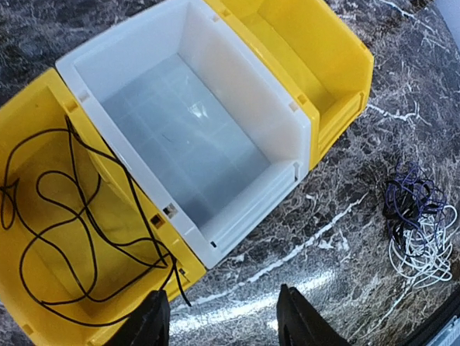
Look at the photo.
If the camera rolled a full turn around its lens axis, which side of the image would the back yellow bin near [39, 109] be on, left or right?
Left
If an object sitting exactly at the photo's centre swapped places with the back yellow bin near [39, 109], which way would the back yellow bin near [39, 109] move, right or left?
Right
